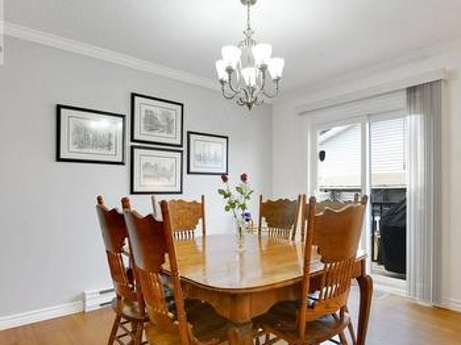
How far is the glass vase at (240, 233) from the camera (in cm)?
216.4
